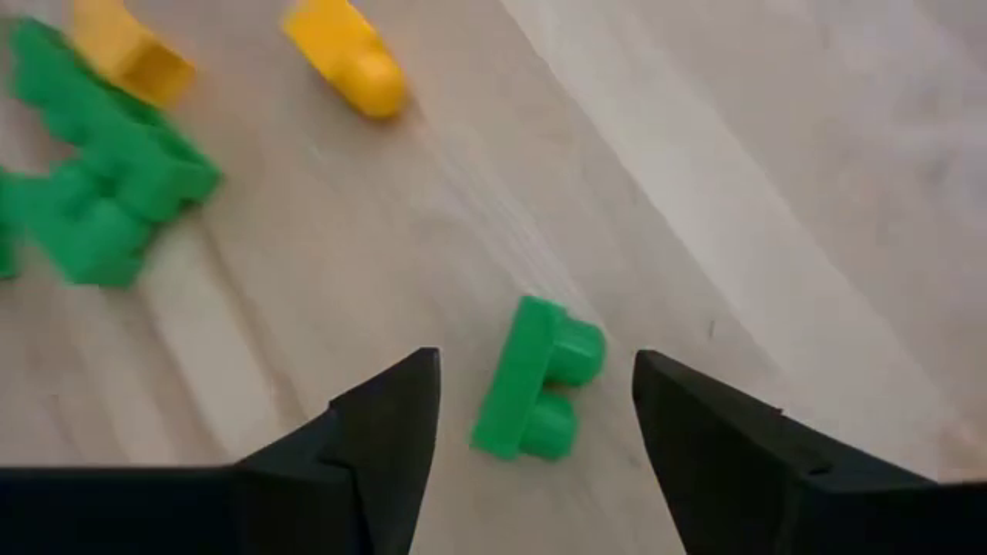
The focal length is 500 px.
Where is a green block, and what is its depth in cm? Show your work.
Location: (552, 352)
Edges: (517, 453), (567, 317)
Apparent size = sqrt((567 - 517)^2 + (453 - 317)^2) = 145 px
Actual size: about 5.8 cm
Depth = focal length * actual size / apparent size = 500 * 5.8 / 145 = 20.0 cm
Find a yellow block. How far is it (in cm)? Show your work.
Location: (121, 48)
Edges: (103, 74), (144, 28)
Apparent size = sqrt((144 - 103)^2 + (74 - 28)^2) = 62 px
Actual size: about 3.1 cm
Depth = focal length * actual size / apparent size = 500 * 3.1 / 62 = 25.0 cm
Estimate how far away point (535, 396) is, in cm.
19.4
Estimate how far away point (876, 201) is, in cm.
21.3
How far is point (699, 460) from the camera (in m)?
0.08
